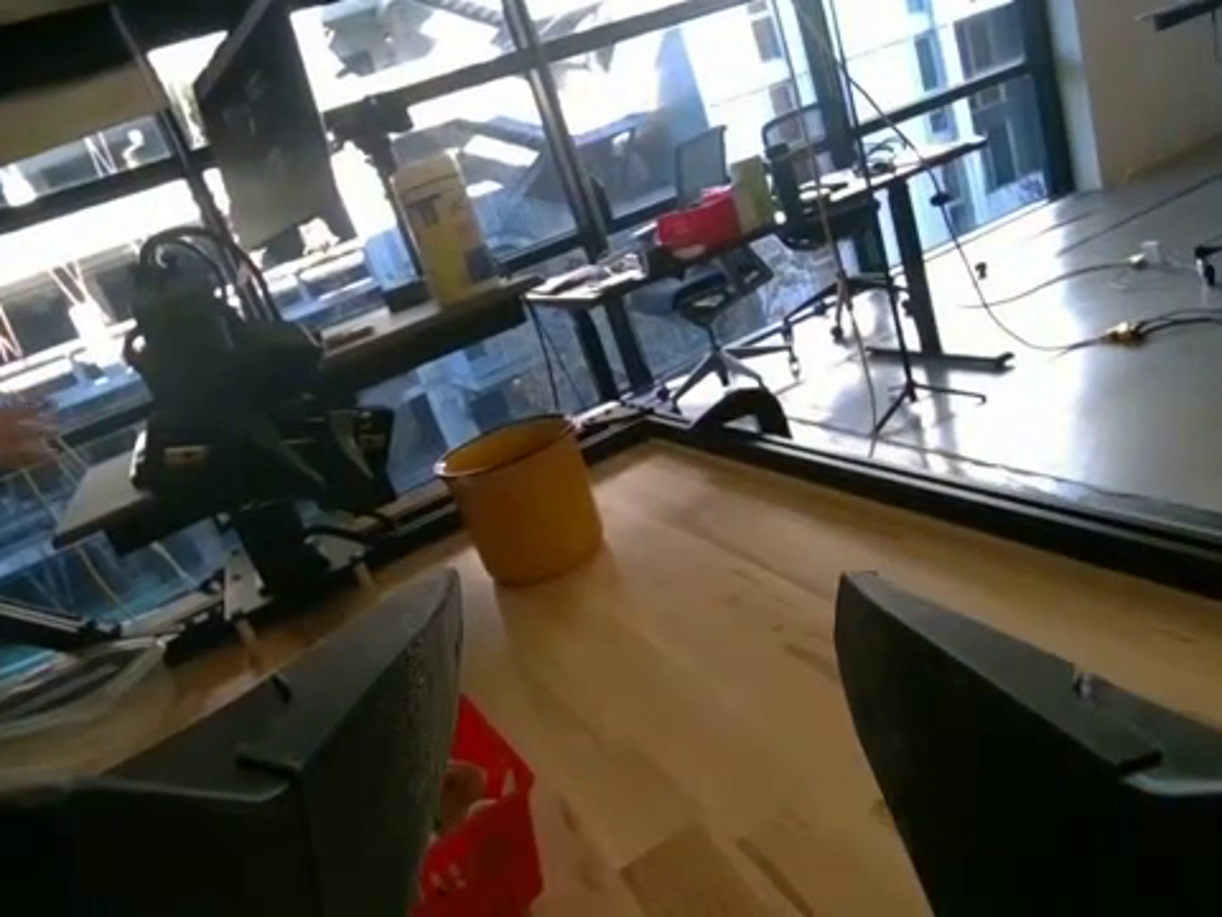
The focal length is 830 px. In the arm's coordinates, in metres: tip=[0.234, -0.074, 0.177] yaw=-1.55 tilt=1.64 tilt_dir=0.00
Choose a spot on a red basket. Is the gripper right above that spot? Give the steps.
Red basket: at (479, 869)
Spot straight below the gripper: below the picture
Offset right in the picture ≈ -0.109 m
Offset up in the picture ≈ 0.152 m
Picture right, in the arm's axes = (cos(yaw), sin(yaw)) = (cos(-1.55), sin(-1.55)) = (0.021, -1.000)
Picture up, in the arm's axes = (-sin(yaw), cos(yaw)) = (1.000, 0.021)
Move = offset right × picture right + offset up × picture up = -0.109 × (0.021, -1.000) + 0.152 × (1.000, 0.021) = (0.150, 0.112) m
Target = tip + move = (0.234, -0.074) + (0.150, 0.112) = (0.384, 0.038) m
Distance to move = √(0.150² + 0.112²) = 0.187 m
Lined up (within 0.02 m)? 0.187 ≥ 0.02, so no
